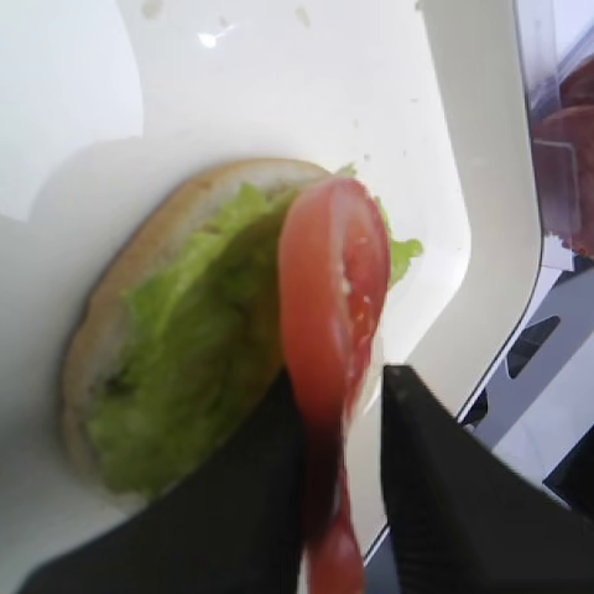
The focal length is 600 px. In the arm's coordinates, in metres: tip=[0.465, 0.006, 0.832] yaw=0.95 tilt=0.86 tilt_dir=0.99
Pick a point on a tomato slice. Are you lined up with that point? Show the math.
Tomato slice: pixel (332, 298)
Going straight down, the gripper lands at: (213, 346)
Error right in the image: about -0.016 m, ignoring height (the point only appears right of the landing spot because of the viewpoint)
Error up in the image: about 0.031 m
Image right, in the arm's axes = (cos(yaw), sin(yaw)) = (cos(0.95), sin(0.95)) = (0.582, 0.813)
Image up, in the arm's axes = (-sin(yaw), cos(yaw)) = (-0.813, 0.582)
Move = error right * image right + error up * image up = -0.016 * (0.582, 0.813) + 0.031 * (-0.813, 0.582) = (-0.035, 0.005) m
Goal = tip + move = (0.465, 0.006) + (-0.035, 0.005) = (0.430, 0.011) m
Length of the move = sqrt((-0.035)^2 + 0.005^2) = 0.035 m
Lined up (within 0.02 m)? 0.035 >= 0.02, so no
